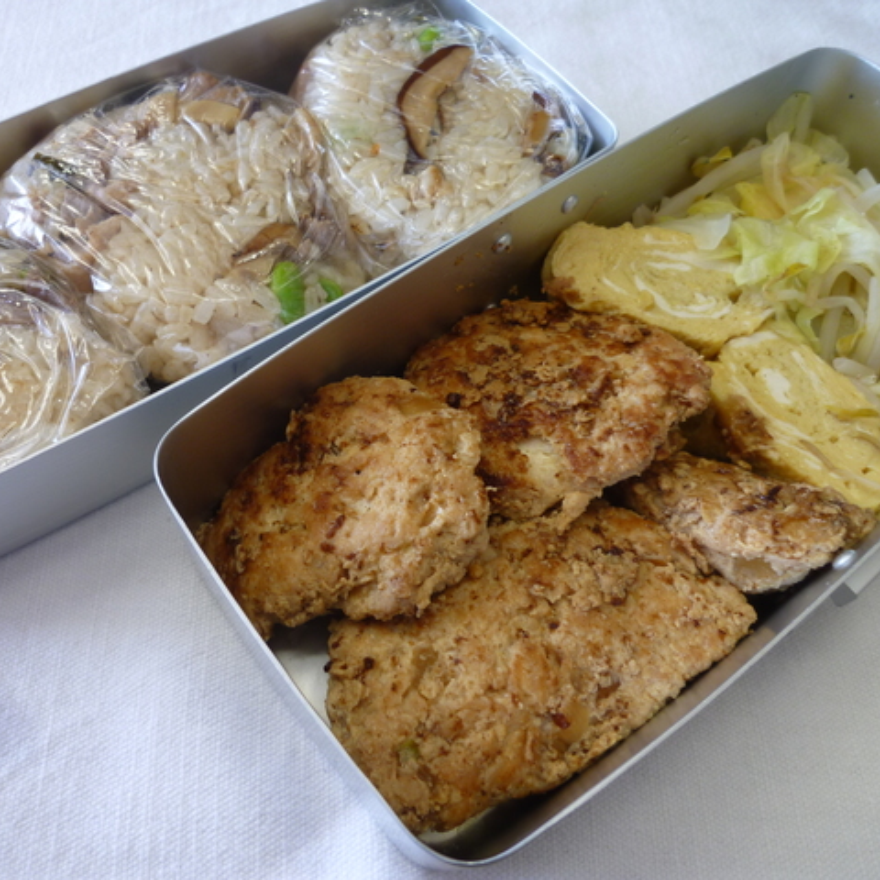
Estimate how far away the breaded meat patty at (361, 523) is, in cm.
18.6
